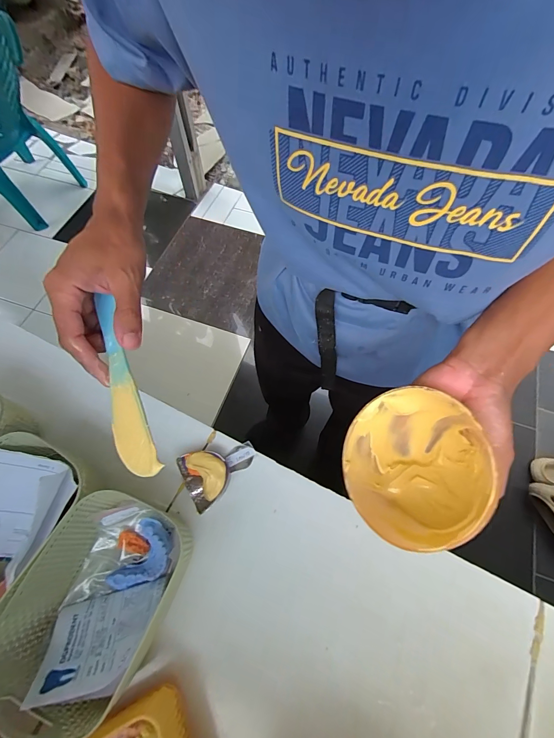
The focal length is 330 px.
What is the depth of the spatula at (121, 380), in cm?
25.4
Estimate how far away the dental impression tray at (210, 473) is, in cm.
38.9
